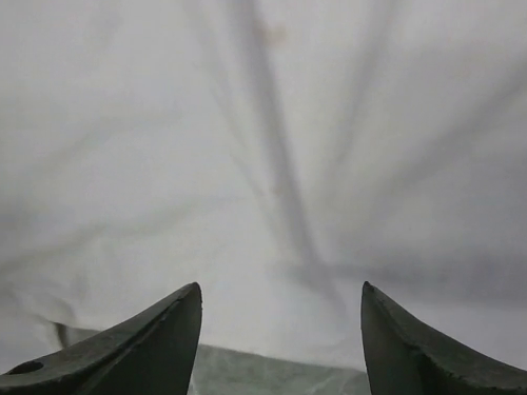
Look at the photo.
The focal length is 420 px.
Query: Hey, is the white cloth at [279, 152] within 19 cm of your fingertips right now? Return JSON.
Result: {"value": true}
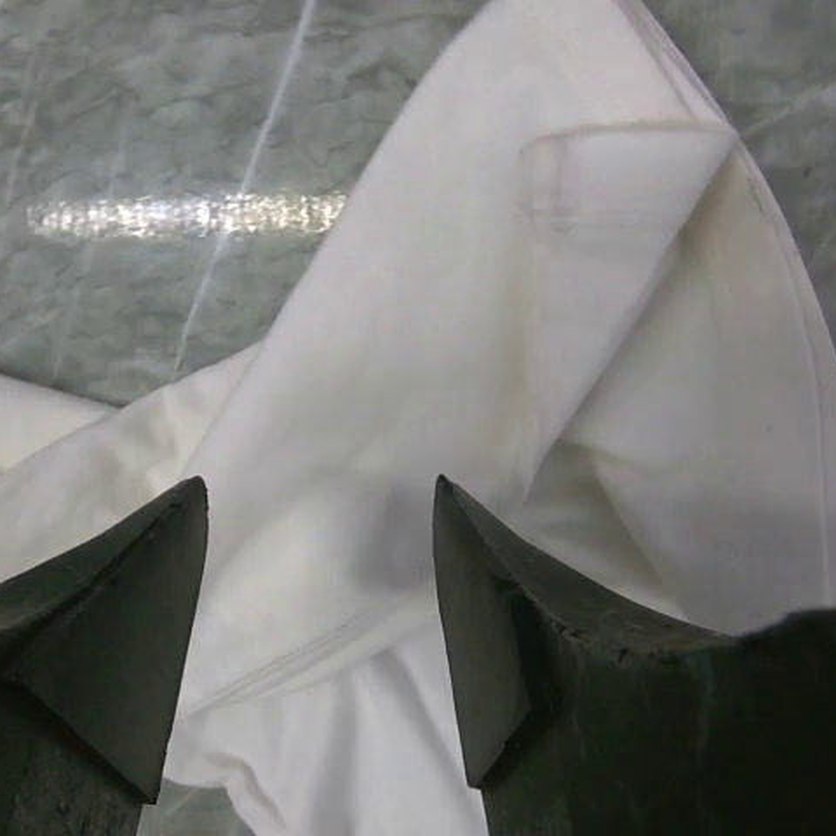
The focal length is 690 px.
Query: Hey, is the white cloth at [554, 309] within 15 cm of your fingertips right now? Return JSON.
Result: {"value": true}
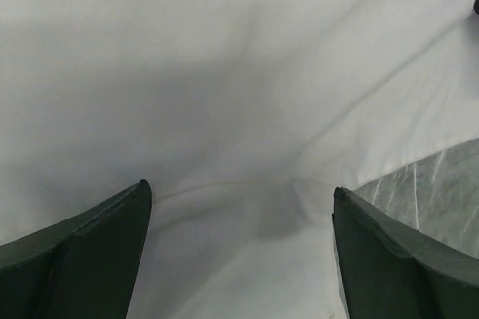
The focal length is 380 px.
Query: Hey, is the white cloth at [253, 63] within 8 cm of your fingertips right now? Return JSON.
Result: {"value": true}
